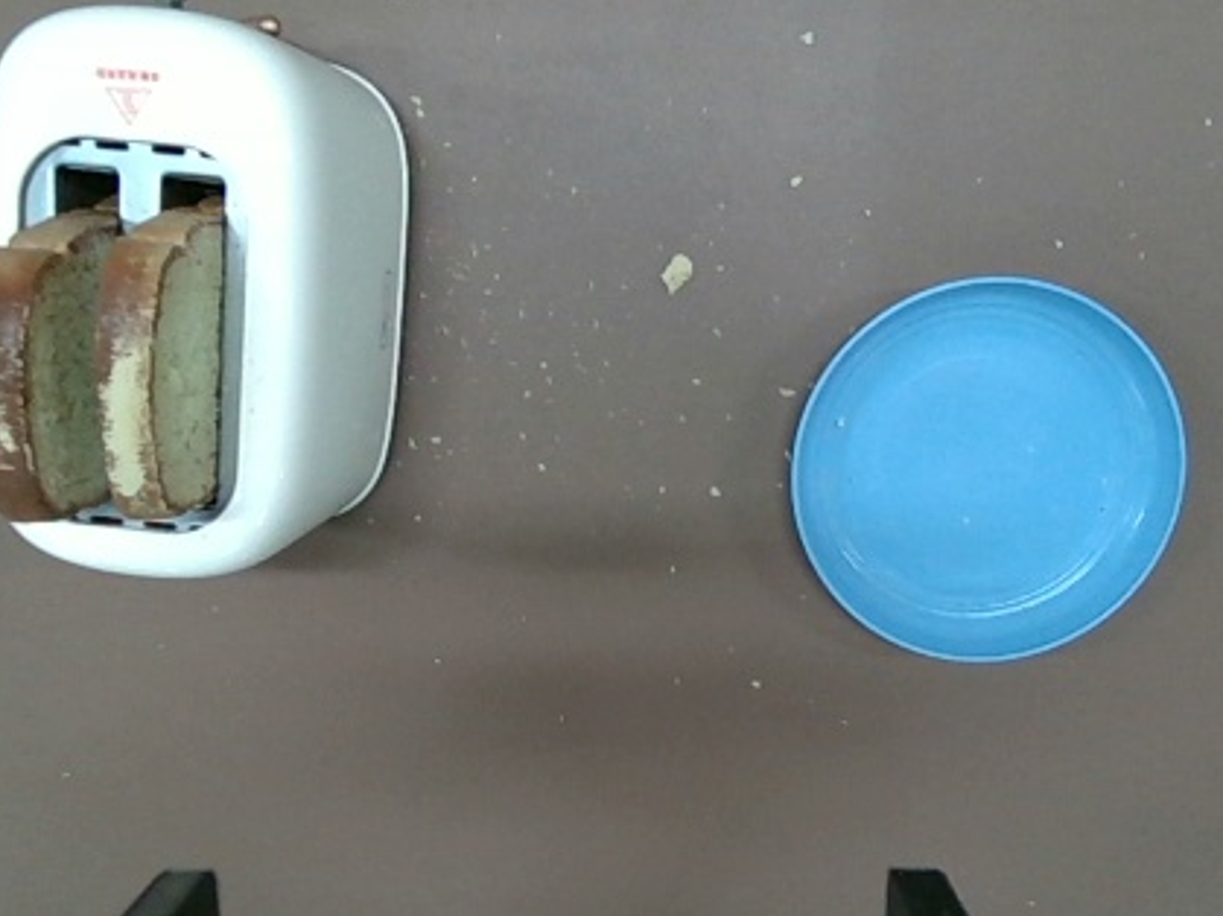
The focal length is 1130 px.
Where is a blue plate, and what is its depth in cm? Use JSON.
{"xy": [990, 462], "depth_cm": 58.8}
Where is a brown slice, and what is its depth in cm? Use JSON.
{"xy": [39, 281], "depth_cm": 37.7}
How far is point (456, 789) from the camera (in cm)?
64.0
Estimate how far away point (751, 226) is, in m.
0.575
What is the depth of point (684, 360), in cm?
59.0
